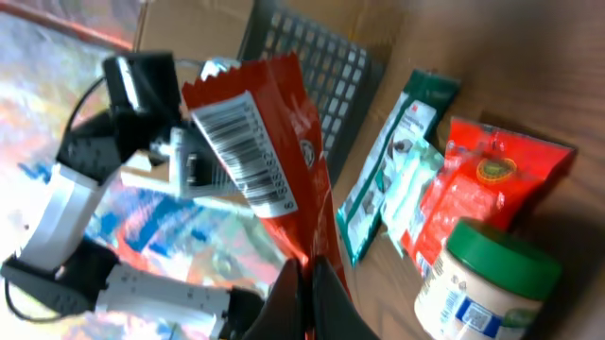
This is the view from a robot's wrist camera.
Viewing this image upside down (turned, not mirrored), which side of the barcode at <228, 119> is the mint wipes pack at <427, 94> on, right or left? Left
If someone looks at a mirrored copy of this photo, which side, left or right, should they search for the mint wipes pack at <427, 94>? Left
If an editor dragged the two together until they overlapped, respecting occlusion by depth, which of the red packet at <252, 110> or the mint wipes pack at <427, 94> would get covered? The mint wipes pack
Imagine walking toward the camera from a point far beyond both objects along its line of sight. Which would you reach second, the mint wipes pack at <427, 94> or the red packet at <252, 110>? The red packet
